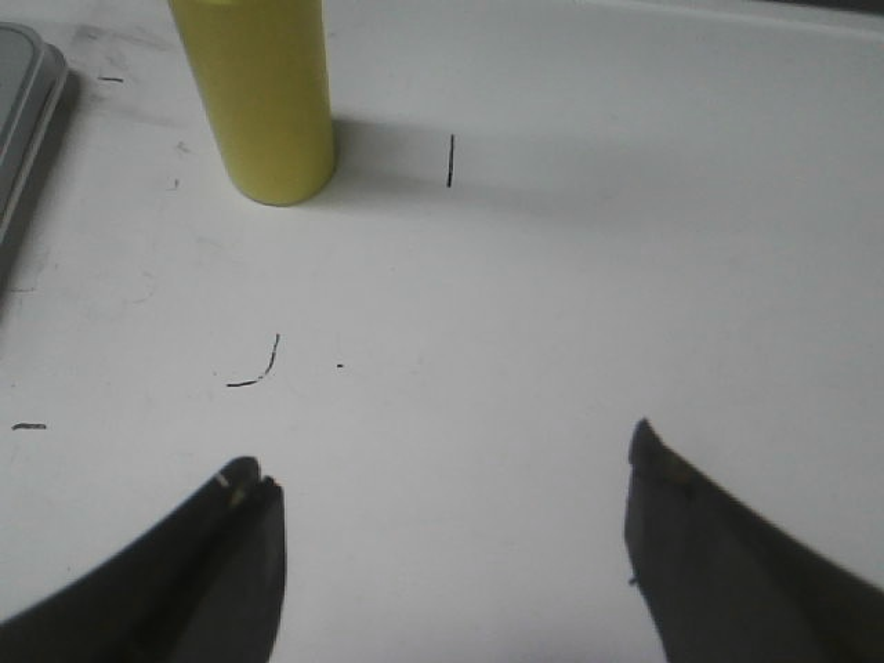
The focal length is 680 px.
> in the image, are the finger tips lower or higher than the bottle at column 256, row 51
lower
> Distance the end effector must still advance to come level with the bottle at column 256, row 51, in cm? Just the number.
20.7
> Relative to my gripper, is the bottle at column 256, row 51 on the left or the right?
left
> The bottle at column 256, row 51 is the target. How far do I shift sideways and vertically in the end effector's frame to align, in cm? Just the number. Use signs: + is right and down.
[-8.0, -7.4]
